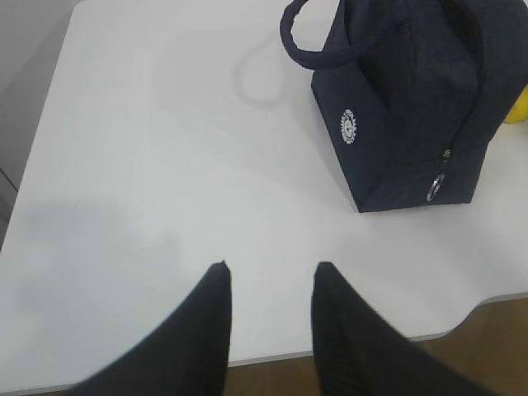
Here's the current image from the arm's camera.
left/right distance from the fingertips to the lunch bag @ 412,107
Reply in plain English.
The left-right offset of the lunch bag @ 412,107 with respect to the end effector is 115 millimetres right.
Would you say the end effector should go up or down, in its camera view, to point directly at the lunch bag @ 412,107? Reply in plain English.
Aiming the end effector at the lunch bag @ 412,107 requires, in the camera image, a move up.
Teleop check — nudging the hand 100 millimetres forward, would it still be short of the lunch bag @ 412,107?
Yes
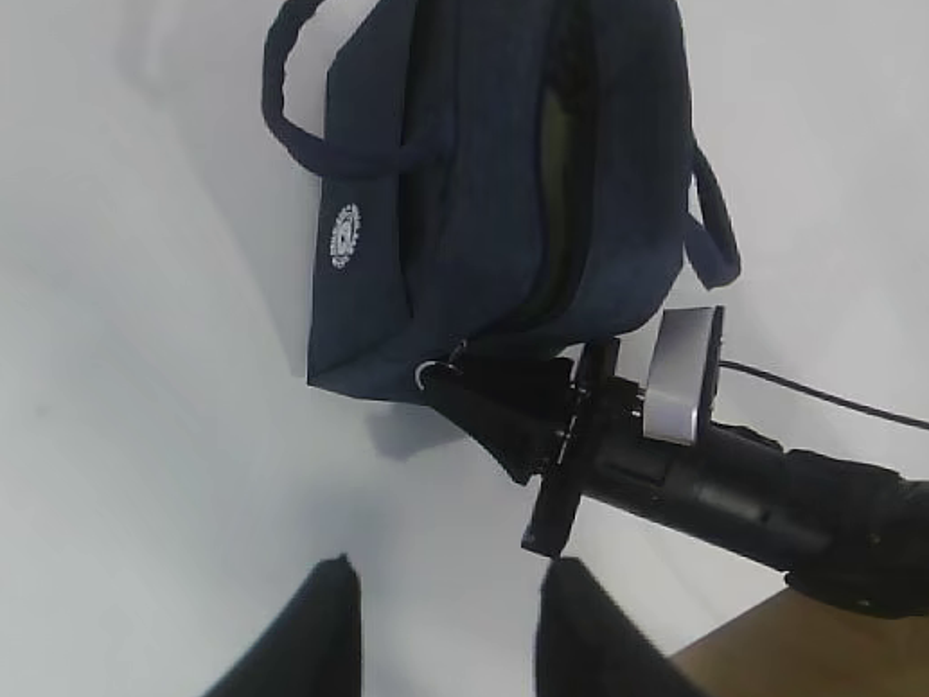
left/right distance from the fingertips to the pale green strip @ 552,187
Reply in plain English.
The left-right offset of the pale green strip @ 552,187 with respect to the end effector is 37 millimetres right.
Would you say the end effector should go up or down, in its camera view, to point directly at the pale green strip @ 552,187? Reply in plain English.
Aiming the end effector at the pale green strip @ 552,187 requires, in the camera image, a move up.
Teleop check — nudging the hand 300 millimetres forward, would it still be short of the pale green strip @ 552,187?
No
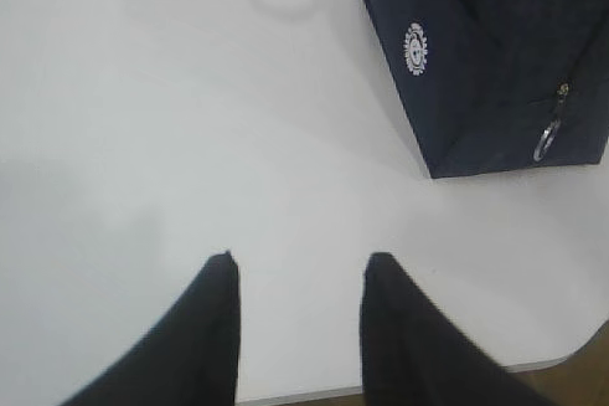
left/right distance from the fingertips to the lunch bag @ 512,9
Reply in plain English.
The left-right offset of the lunch bag @ 512,9 with respect to the end effector is 114 millimetres right.
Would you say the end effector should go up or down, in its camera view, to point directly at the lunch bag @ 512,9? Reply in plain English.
Aiming the end effector at the lunch bag @ 512,9 requires, in the camera image, a move up.
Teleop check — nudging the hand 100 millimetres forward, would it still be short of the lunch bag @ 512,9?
Yes
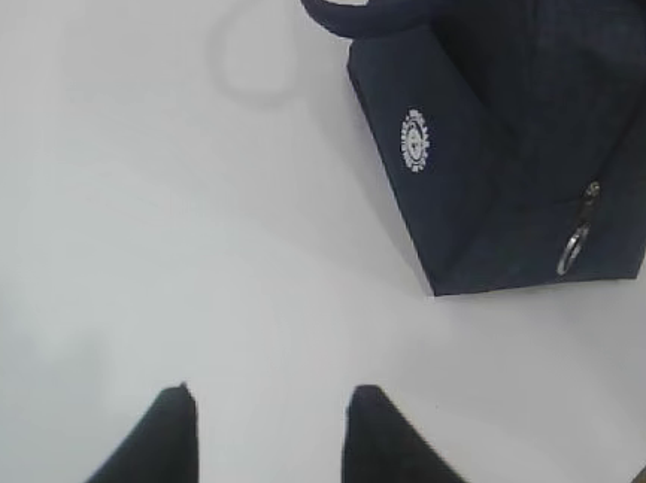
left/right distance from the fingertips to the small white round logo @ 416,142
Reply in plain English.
The left-right offset of the small white round logo @ 416,142 with respect to the end effector is 88 millimetres right.
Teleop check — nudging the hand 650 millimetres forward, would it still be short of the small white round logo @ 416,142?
No
